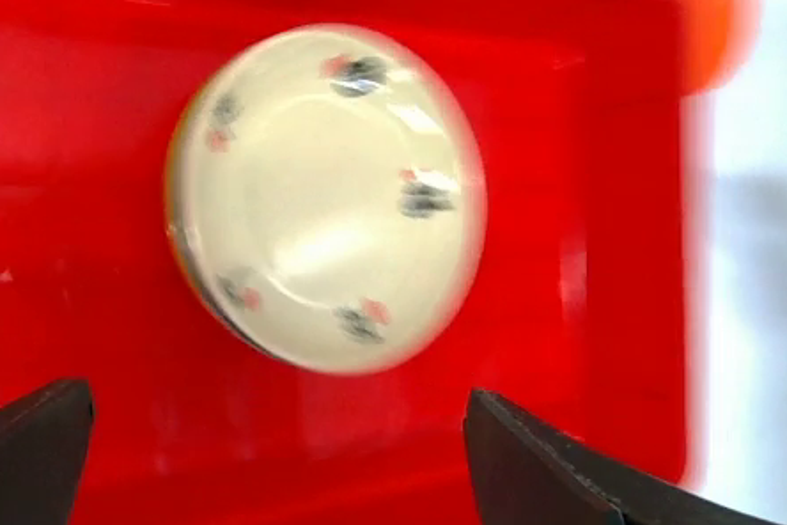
After mirroring the image top-to-bottom, is the bin @ x=2, y=156 on the left or right side?
1. right
2. left
2. left
Which side edge, left or right, could the bin @ x=2, y=156 reach only after the longer sideways trip?
1. right
2. left
1. right
